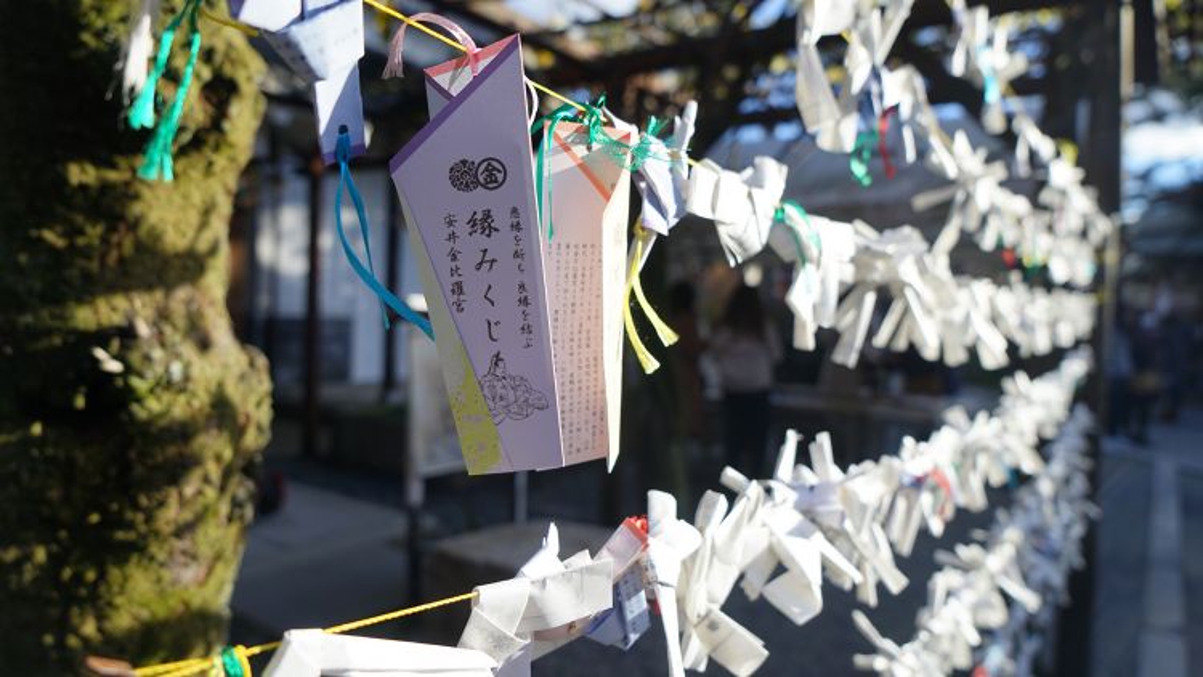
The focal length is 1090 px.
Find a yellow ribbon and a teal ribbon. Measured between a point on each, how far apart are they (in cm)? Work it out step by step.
Yellow ribbon: pixel (644, 307), depth ≈ 52.2 cm
Teal ribbon: pixel (364, 233), depth ≈ 47.2 cm
Gap across the image ≈ 12.6 cm
Depth gap = 52.2 − 47.2 = 5.0 cm
Distance = √(gap across the image² + depth gap²) = √(12.6² + 5.0²) = 13.6 cm
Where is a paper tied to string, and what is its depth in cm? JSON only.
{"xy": [483, 260], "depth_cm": 43.7}
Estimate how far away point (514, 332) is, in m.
0.44
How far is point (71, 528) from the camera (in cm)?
70.9
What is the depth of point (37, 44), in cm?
68.6
